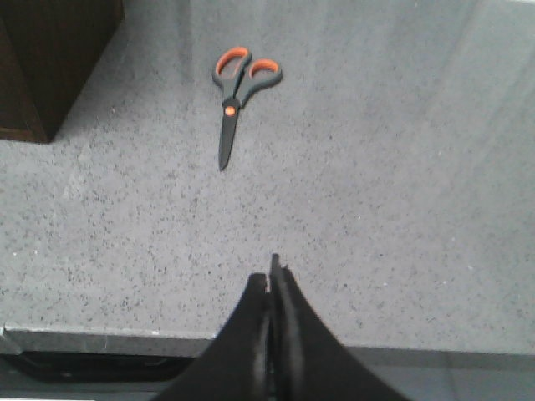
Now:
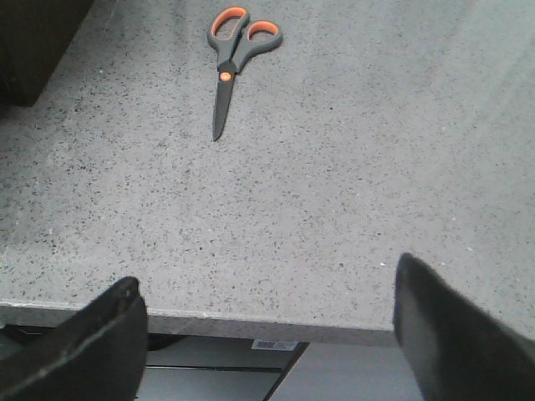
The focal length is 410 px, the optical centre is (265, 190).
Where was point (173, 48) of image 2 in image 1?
[180, 87]
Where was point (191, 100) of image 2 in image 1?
[197, 134]
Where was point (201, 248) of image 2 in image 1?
[209, 272]
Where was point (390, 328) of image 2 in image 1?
[395, 346]
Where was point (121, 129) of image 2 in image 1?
[133, 163]
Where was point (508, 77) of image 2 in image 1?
[500, 103]
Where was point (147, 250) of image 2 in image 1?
[158, 275]
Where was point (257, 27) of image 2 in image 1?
[259, 66]
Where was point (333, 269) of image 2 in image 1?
[338, 289]
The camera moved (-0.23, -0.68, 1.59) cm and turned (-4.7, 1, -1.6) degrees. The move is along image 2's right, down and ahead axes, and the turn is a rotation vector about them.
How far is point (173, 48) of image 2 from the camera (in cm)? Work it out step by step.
Match in image 1: (180, 87)
Lens distortion: small
With the camera's turn undone = (180, 87) rotated by (4.7, -1, 1.6) degrees = (174, 47)
Parallax in x = 174 - 173 = 1 px, too small to triangulate
Depth by eye: about 42.7 cm
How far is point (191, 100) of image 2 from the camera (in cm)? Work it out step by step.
Match in image 1: (197, 134)
Lens distortion: small
With the camera's turn undone = (197, 134) rotated by (4.7, -1, 1.6) degrees = (191, 97)
Parallax in y = 97 - 100 = -3 px, too small to triangulate
Depth by eye: about 38.6 cm
